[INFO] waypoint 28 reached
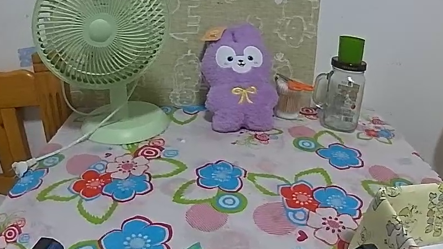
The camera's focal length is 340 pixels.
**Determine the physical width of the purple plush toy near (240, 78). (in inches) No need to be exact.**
Approx. 5 inches.

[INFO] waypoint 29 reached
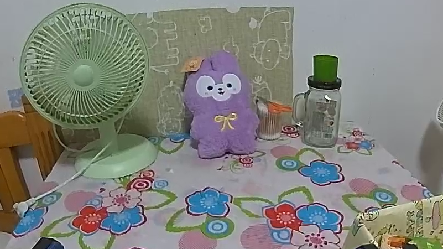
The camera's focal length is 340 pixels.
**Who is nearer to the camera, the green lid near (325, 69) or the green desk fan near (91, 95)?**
The green desk fan.

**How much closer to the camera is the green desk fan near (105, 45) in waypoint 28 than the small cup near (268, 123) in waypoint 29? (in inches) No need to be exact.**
10 inches.

